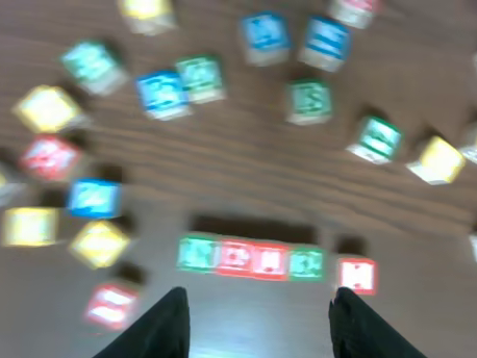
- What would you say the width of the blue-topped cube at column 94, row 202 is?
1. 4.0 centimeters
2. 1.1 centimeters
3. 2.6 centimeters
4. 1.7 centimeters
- 1
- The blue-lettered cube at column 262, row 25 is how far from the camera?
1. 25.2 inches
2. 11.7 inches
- 2
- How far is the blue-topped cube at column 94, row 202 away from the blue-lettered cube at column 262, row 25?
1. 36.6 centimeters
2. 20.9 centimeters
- 2
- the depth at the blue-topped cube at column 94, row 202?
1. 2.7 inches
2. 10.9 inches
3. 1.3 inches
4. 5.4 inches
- 2
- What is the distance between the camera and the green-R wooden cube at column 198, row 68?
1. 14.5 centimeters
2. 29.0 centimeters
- 2
